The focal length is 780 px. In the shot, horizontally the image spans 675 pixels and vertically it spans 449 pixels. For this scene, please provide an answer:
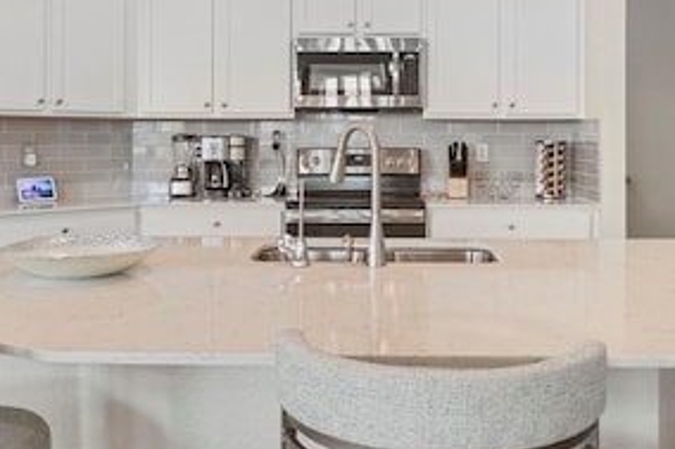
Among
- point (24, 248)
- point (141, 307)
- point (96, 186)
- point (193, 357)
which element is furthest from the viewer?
point (96, 186)

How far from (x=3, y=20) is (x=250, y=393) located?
10.1ft

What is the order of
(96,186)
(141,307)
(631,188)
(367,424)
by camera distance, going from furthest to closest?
(631,188) > (96,186) > (141,307) > (367,424)

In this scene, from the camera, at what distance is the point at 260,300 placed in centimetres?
181

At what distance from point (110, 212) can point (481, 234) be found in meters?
2.03

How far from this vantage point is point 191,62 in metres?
4.45

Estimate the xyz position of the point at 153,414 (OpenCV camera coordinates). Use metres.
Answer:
(-0.40, 0.41, 1.80)

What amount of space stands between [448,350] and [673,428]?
64 centimetres

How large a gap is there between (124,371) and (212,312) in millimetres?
295

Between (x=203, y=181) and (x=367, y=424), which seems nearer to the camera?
(x=367, y=424)

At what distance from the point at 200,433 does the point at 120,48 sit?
124 inches

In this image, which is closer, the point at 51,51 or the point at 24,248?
the point at 24,248

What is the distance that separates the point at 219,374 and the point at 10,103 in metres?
2.90

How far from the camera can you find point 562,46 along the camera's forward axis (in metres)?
4.24

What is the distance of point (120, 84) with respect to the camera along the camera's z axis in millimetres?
4425

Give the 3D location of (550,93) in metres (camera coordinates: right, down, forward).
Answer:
(1.20, -0.74, 4.28)

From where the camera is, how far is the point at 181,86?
4471 millimetres

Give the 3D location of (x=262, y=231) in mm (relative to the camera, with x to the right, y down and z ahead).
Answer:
(-410, 26, 4381)

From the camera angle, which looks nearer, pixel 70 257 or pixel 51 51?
pixel 70 257

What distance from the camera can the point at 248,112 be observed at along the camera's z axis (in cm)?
448

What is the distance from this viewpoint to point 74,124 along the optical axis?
4.62m

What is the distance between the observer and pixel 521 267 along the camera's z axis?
2218mm

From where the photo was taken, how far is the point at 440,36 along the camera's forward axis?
4.32m
